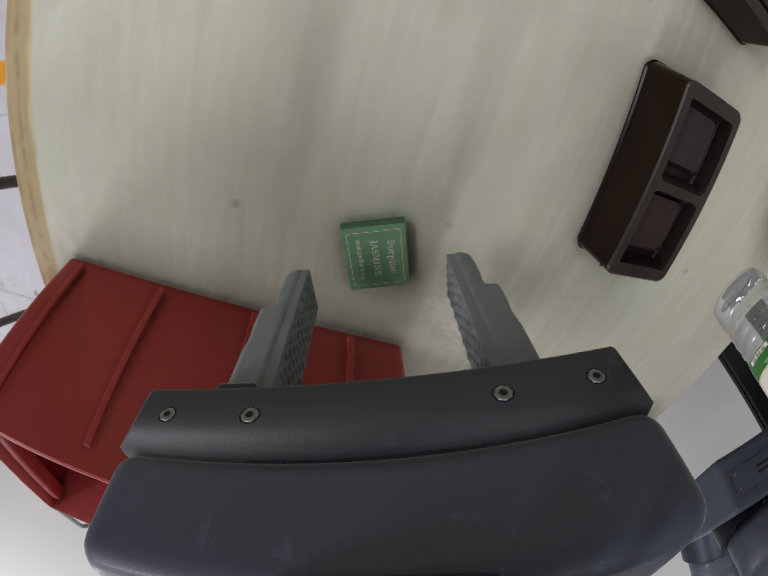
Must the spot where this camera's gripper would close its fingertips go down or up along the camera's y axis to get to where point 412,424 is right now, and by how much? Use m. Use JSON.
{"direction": "down", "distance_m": 0.027}

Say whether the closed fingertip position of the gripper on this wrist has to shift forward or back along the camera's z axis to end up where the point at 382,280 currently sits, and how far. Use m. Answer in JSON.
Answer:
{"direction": "forward", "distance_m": 0.038}

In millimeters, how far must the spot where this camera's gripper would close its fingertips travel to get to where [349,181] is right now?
50

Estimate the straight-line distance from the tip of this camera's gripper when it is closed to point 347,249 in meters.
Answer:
0.034

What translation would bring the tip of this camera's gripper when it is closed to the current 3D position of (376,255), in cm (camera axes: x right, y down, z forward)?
(-0.2, -1.4, 2.8)

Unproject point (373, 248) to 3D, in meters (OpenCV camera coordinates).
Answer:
(-0.005, -0.020, 0.189)

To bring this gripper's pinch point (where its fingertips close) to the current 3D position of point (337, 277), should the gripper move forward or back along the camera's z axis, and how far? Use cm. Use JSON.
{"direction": "forward", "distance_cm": 4.5}

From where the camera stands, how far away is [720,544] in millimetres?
277

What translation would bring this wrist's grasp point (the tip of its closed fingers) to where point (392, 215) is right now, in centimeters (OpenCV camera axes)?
(0.6, -3.3, 2.2)

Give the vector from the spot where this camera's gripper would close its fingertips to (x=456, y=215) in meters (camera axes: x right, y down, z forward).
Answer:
(0.038, -0.034, 0.023)

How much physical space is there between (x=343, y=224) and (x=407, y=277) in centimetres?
4.4

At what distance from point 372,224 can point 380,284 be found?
3.6cm

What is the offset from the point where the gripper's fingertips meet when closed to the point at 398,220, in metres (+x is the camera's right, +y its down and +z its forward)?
(0.009, -0.030, 0.019)

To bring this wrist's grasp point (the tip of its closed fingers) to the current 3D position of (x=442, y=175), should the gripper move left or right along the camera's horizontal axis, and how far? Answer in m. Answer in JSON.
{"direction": "right", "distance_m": 0.029}

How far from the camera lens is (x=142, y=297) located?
0.617 ft

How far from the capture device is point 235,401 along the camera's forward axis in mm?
75

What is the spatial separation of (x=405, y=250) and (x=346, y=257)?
3.0 centimetres

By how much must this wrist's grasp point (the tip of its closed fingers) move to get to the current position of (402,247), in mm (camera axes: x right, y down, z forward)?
(11, -17, 25)

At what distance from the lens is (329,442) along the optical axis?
0.064 m

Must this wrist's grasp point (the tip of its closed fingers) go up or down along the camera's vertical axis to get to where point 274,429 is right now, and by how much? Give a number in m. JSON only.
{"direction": "down", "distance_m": 0.030}
